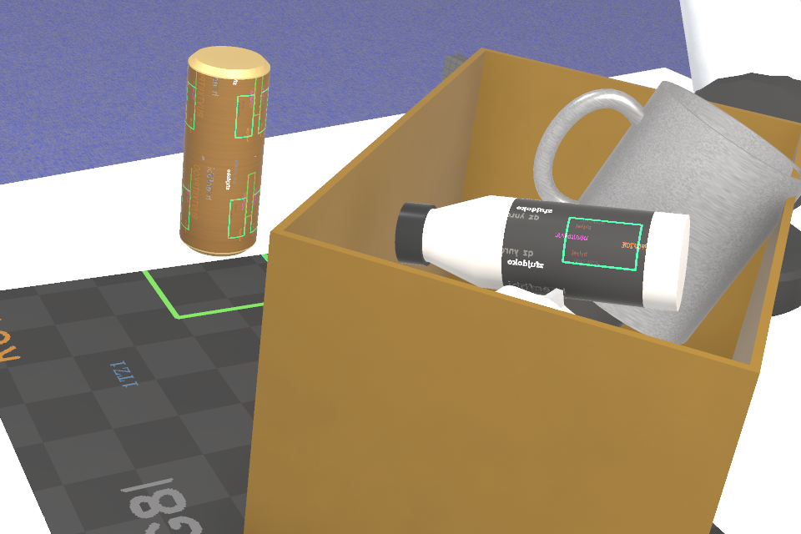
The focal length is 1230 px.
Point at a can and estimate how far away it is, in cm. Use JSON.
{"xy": [223, 149], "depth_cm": 79.7}
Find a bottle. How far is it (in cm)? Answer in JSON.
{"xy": [552, 248], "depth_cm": 55.8}
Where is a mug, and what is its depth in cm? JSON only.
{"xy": [682, 182], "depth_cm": 59.9}
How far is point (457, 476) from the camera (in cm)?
52.2
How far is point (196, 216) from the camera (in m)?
0.823
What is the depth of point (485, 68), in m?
0.759
